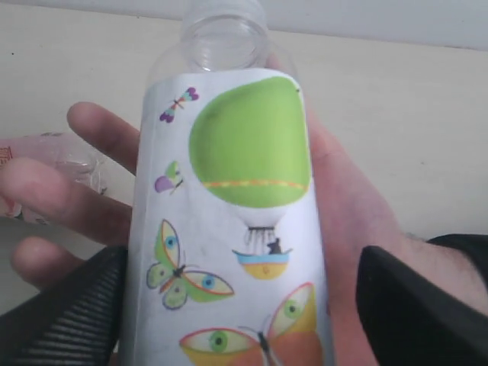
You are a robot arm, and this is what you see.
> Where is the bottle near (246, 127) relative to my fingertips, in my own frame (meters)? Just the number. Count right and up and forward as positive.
(-0.001, 0.049, -0.004)
